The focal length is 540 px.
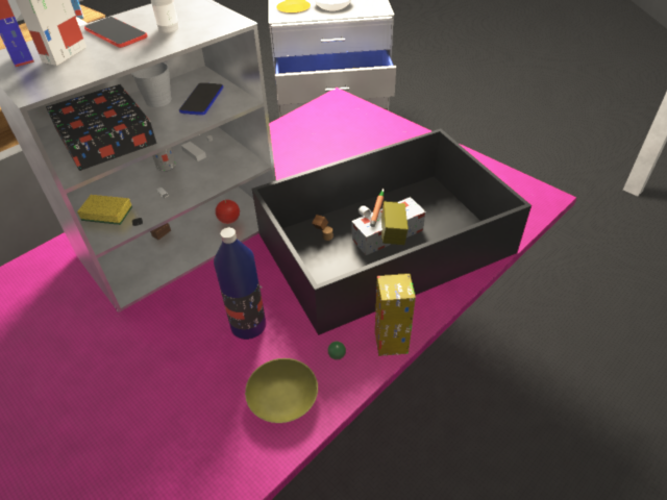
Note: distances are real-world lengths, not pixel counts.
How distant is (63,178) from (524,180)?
4.271 feet

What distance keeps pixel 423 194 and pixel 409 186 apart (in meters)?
0.055

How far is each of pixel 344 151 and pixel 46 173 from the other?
980mm

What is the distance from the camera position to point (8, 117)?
45.49 inches

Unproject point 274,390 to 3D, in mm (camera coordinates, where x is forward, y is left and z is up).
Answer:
(1202, 130, -310)

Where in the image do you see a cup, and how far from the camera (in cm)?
(155, 85), 127.8 cm

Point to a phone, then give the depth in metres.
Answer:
(201,99), 1.329 metres

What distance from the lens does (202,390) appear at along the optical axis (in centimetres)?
121.1

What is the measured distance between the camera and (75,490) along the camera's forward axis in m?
1.060

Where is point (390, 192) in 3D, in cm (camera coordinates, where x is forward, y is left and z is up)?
(168.2, -17.6, 17.8)

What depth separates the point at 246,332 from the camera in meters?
1.287

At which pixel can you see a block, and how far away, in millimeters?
[394,223], 1383 millimeters

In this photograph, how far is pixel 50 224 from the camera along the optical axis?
2142mm

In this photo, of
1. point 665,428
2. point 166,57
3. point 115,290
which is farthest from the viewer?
point 665,428

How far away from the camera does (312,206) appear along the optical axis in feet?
5.166

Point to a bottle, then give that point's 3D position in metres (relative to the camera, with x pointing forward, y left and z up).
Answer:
(240,286), at (1.173, 0.201, -0.080)

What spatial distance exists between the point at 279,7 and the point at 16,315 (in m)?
1.791

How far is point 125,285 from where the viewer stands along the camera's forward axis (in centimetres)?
142.5

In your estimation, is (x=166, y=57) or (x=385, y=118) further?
(x=385, y=118)

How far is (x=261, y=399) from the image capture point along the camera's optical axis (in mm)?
1183

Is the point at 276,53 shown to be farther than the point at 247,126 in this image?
Yes
